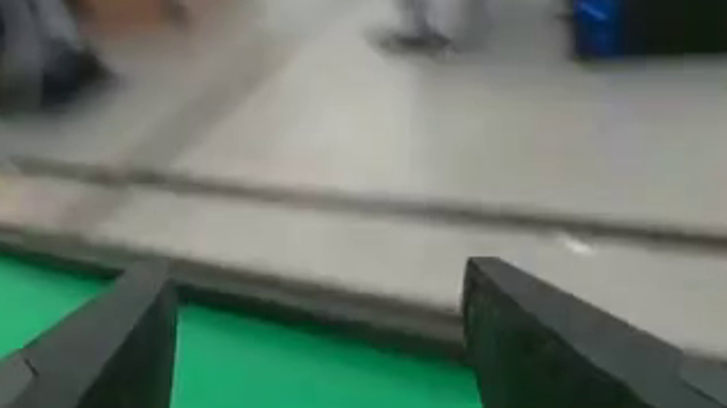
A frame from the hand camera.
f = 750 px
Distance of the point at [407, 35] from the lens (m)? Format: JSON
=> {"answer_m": 2.43}
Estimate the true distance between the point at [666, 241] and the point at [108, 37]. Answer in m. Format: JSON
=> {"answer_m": 2.39}
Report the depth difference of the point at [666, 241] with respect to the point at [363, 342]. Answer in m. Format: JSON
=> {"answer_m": 1.17}
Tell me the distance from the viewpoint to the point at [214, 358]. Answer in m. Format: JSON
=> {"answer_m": 0.32}
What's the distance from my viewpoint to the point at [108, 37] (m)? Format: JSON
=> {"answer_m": 3.04}
